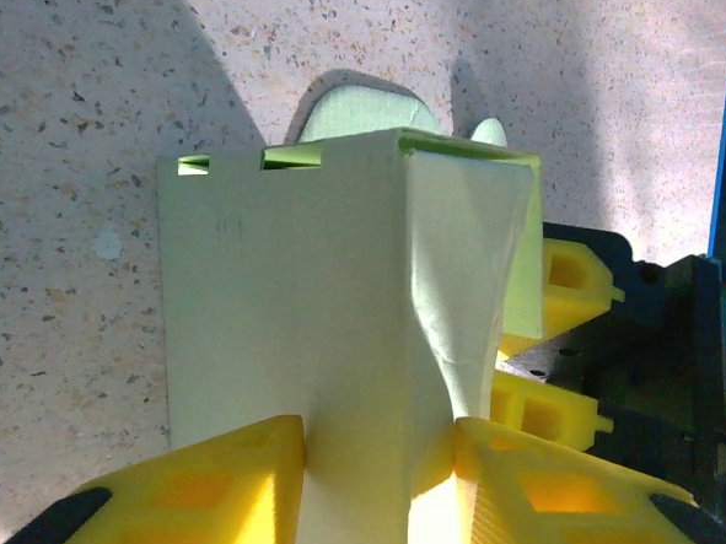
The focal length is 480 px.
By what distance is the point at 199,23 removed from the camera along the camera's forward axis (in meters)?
0.143

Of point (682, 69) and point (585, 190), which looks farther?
point (682, 69)

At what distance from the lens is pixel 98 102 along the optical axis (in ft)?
0.421

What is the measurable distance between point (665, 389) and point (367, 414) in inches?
3.57

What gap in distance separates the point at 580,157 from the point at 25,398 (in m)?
0.321

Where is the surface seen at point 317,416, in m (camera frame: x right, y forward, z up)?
(-0.008, 0.089, -0.027)

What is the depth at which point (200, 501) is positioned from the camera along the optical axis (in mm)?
69

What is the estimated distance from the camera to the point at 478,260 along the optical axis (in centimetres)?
8.5

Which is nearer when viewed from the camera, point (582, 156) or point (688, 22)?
point (582, 156)

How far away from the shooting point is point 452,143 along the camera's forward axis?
77 millimetres

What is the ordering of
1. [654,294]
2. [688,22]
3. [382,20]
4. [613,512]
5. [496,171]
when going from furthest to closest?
[688,22]
[382,20]
[654,294]
[496,171]
[613,512]

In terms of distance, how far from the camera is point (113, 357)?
0.460 ft

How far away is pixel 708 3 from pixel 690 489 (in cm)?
52.7

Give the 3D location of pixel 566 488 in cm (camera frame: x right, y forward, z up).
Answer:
(3.0, 6.9, -3.2)

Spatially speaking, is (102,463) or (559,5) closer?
(102,463)

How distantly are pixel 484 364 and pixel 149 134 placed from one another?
0.370 feet

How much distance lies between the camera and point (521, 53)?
25.4cm

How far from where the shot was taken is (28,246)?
123 mm

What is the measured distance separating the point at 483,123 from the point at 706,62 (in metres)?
0.390

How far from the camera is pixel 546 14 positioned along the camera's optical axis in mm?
265

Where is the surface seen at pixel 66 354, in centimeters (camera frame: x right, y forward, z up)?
(-8.2, 13.2, -2.3)

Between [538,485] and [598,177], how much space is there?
32.1 cm

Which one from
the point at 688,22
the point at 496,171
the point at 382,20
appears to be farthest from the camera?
the point at 688,22
